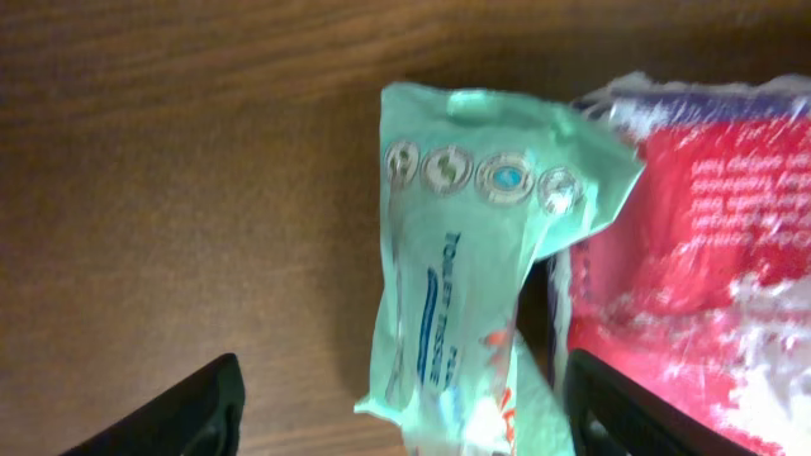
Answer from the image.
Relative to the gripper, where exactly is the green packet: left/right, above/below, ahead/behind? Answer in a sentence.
The fingertips need to go 2.6 cm to the right, 3.9 cm up and 2.7 cm forward.
